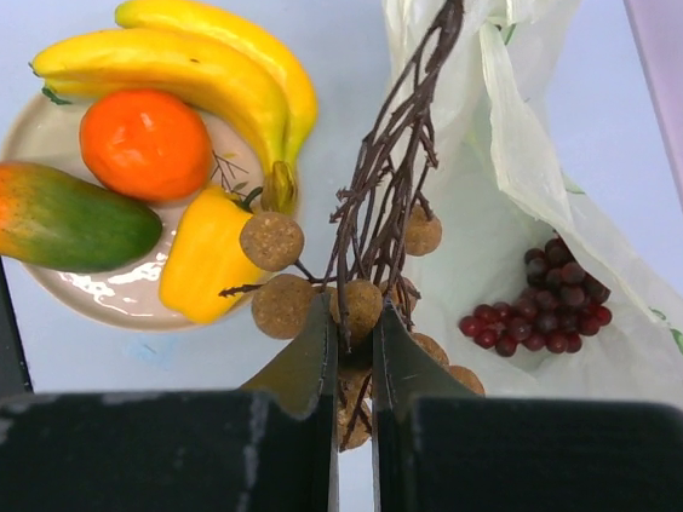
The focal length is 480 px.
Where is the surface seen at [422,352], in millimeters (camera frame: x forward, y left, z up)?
(97, -17, -20)

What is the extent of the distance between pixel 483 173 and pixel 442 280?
0.391 ft

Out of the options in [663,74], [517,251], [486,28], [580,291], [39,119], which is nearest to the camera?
[486,28]

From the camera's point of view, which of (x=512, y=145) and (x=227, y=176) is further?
(x=227, y=176)

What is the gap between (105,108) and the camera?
307 millimetres

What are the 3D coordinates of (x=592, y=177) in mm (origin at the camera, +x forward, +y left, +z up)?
(521, -286, 89)

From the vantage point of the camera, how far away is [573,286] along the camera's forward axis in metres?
0.412

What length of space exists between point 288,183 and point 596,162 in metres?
0.383

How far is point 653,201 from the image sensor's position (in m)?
0.554

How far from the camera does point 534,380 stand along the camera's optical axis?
1.507ft

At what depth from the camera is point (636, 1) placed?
0.585 meters

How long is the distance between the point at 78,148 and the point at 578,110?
1.644 feet

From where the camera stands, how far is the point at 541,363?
464 millimetres

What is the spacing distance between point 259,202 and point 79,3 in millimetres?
207

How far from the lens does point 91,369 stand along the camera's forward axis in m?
0.340

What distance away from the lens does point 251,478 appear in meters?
0.032

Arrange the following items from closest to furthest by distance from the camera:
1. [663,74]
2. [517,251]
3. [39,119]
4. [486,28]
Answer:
[486,28] < [39,119] < [517,251] < [663,74]

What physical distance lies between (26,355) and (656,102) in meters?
0.716

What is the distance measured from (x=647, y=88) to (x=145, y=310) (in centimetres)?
62.4

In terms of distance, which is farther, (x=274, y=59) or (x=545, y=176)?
(x=274, y=59)

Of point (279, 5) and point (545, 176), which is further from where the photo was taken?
point (279, 5)

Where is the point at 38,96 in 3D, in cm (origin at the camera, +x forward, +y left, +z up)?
(33.8, 21.3, 11.3)

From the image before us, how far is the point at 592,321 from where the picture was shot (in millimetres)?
421
